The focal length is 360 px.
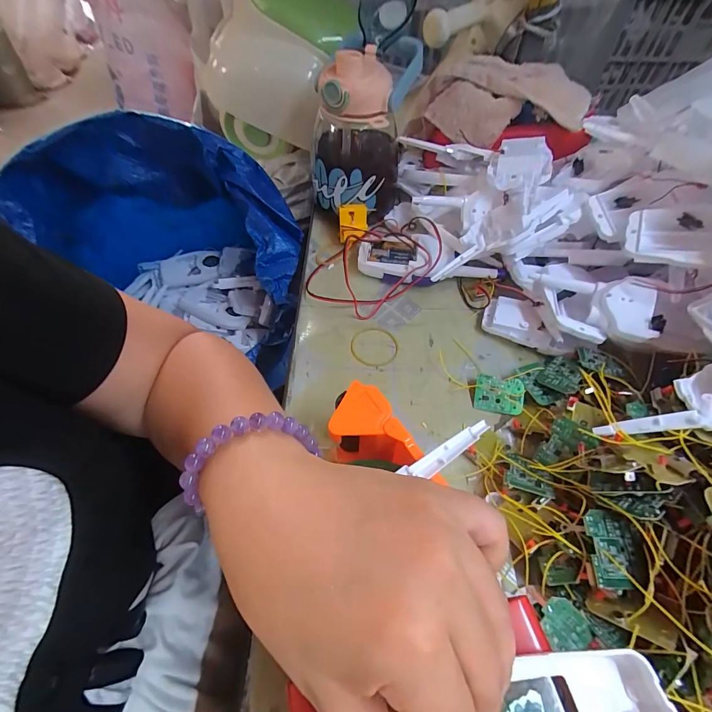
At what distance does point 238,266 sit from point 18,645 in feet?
1.844

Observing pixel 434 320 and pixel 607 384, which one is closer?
pixel 607 384

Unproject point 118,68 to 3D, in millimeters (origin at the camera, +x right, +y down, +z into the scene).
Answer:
(-858, -1036, 1315)

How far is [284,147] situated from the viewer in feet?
2.126

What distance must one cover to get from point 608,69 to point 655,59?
0.395 feet

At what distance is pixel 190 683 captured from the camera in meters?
0.257

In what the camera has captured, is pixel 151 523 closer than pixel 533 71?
Yes

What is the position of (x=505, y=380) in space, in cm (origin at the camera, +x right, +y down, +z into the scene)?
(13.9, 2.3, 33.7)

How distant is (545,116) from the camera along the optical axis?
0.452 meters

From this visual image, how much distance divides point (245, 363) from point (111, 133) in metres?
0.367

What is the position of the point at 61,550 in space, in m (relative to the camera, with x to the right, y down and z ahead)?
(-0.139, 0.092, 0.172)

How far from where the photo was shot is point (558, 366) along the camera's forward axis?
0.338m

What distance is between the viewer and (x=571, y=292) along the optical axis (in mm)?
357

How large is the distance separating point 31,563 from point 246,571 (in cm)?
11.0

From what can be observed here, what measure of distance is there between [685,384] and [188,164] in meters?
0.554

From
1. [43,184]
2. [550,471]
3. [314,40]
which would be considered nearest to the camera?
[550,471]

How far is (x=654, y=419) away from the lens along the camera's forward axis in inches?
9.63

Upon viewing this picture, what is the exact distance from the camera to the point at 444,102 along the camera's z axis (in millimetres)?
466

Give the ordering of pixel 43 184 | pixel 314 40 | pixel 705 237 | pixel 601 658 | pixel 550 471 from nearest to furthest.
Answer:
1. pixel 601 658
2. pixel 550 471
3. pixel 705 237
4. pixel 43 184
5. pixel 314 40

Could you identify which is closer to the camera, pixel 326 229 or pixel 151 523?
pixel 151 523

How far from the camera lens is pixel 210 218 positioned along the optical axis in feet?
2.019

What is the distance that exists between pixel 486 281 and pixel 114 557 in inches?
16.57

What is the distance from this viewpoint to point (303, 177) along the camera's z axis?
2.089ft
